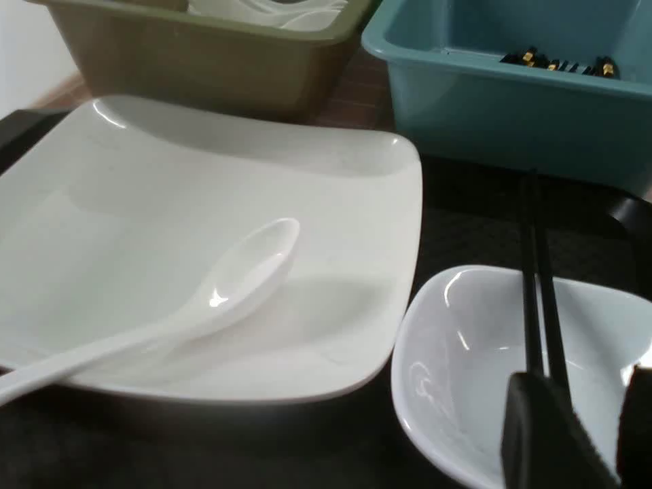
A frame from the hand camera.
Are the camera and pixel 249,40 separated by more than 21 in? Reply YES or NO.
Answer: NO
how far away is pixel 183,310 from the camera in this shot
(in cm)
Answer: 31.6 cm, roughly.
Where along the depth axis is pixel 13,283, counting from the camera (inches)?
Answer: Depth: 13.0 in.
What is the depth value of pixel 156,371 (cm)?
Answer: I'd say 28.4 cm.
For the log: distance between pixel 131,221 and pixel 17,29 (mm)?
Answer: It comes to 180 mm.
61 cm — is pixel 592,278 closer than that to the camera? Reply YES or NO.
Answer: YES
